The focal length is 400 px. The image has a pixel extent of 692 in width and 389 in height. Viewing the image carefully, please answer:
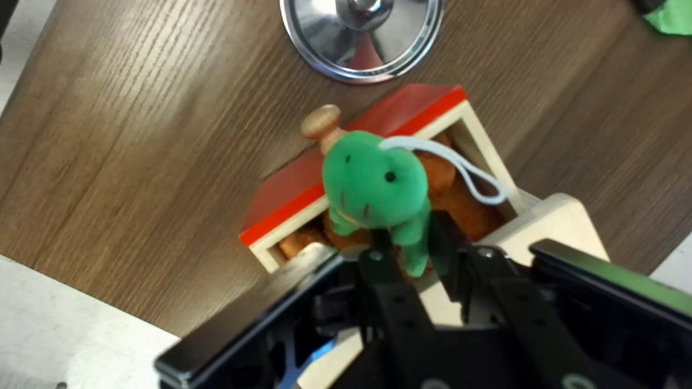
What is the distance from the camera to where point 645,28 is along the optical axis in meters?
0.260

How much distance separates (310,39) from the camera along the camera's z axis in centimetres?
23.4

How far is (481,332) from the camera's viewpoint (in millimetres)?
91

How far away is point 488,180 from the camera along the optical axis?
0.581 feet

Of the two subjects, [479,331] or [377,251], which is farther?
[377,251]

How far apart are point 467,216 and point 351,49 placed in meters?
0.121

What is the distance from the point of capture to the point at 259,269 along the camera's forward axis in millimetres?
285

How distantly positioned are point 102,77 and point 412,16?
0.185m

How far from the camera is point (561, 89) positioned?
0.267m

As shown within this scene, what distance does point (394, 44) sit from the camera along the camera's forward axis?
241 mm

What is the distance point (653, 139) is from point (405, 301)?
0.287m

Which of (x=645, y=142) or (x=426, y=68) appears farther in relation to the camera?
(x=645, y=142)

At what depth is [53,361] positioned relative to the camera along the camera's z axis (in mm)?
1037

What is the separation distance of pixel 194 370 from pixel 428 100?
140mm

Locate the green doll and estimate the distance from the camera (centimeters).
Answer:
[373,181], 14.0 centimeters

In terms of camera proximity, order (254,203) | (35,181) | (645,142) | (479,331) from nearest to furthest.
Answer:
1. (479,331)
2. (254,203)
3. (35,181)
4. (645,142)

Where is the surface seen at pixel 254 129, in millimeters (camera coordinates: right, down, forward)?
(-57, -41, 251)

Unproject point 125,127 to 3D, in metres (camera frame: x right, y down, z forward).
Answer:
(-0.134, -0.041, 0.242)
